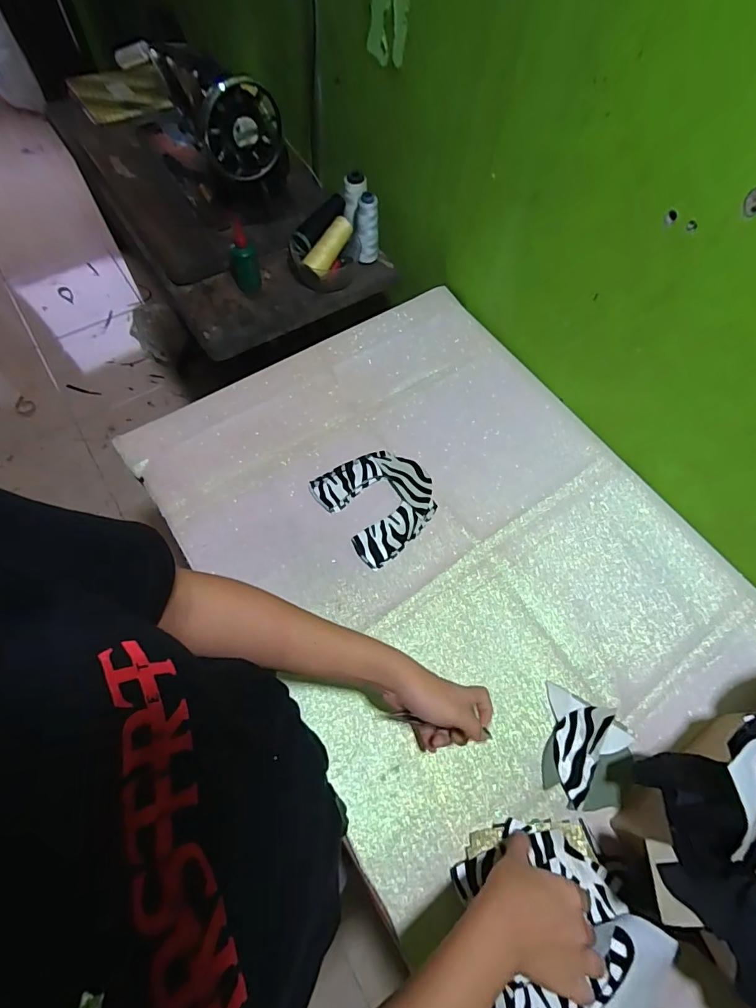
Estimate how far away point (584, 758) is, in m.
0.512
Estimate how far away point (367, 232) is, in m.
0.804
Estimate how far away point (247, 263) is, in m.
0.751
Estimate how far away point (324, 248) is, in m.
0.780
